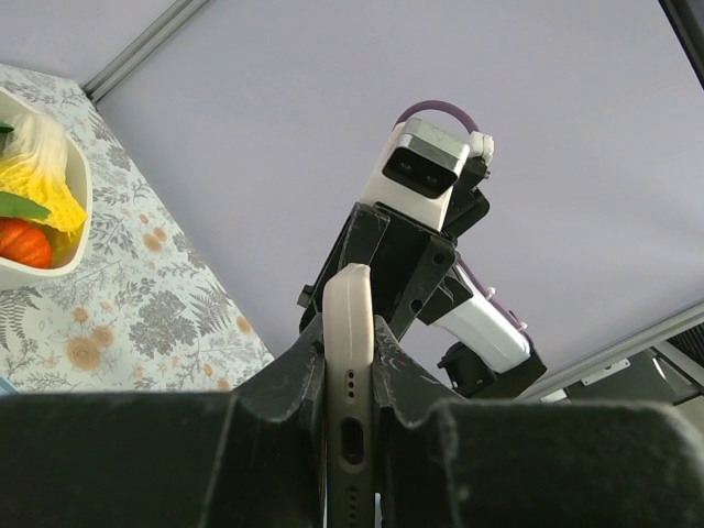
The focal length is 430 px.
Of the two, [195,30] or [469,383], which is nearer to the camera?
[469,383]

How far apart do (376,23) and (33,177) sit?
2.041 ft

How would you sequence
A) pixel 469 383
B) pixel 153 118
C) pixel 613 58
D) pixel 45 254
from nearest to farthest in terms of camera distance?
1. pixel 45 254
2. pixel 469 383
3. pixel 613 58
4. pixel 153 118

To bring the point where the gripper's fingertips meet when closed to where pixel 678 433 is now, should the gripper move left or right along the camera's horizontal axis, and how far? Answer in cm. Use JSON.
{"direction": "right", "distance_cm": 2.7}

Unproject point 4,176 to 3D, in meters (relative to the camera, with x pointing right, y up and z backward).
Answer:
(-0.379, 0.100, -0.462)

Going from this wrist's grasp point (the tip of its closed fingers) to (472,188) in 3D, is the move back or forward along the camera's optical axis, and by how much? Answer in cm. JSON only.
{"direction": "forward", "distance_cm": 18.6}

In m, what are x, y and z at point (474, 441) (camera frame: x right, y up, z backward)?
(0.009, -0.013, -0.032)

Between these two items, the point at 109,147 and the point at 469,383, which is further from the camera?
the point at 109,147

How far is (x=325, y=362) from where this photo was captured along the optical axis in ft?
0.33

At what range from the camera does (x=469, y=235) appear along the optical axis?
0.86 meters

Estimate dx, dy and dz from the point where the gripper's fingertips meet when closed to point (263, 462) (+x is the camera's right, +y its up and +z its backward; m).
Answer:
(-0.008, -0.003, 0.101)

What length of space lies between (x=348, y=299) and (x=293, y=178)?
31.89 inches

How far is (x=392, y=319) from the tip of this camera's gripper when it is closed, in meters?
0.13

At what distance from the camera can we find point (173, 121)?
0.89m

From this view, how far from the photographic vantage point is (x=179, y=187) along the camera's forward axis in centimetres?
91.8

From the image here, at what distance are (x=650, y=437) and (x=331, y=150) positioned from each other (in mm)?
866

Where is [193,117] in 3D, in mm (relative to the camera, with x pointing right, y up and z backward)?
(-332, 312, -881)

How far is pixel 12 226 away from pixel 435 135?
17.57 inches

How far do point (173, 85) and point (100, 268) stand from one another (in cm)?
44.8

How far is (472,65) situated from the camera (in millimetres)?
787

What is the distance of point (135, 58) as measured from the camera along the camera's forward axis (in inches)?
33.60

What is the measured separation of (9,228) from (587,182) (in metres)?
0.89

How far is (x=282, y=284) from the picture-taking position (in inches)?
36.99

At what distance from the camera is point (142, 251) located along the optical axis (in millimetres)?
730

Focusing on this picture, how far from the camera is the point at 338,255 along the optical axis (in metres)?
0.28

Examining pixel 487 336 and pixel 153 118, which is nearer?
pixel 487 336

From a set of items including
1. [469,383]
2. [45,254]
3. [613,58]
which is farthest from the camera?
[613,58]
